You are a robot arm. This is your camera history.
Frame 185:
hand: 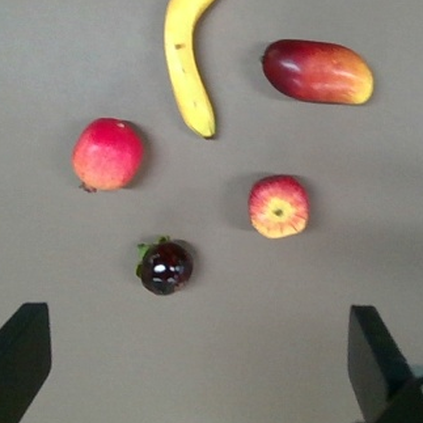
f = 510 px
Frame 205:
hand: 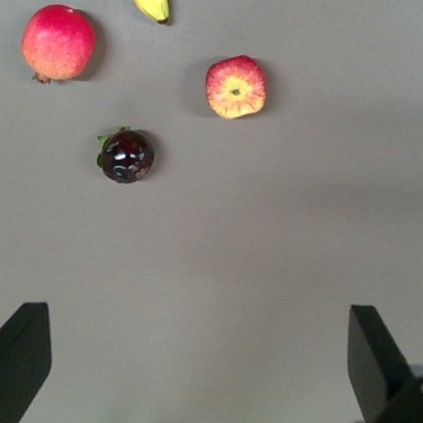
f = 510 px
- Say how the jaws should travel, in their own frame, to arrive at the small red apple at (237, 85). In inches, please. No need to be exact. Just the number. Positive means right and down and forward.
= [1, -3, 15]
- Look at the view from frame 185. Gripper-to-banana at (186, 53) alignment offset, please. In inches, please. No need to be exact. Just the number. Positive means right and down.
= [-2, -5]
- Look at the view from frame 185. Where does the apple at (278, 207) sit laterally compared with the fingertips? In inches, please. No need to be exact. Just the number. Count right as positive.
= 2
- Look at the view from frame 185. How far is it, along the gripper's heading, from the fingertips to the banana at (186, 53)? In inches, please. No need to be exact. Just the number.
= 16
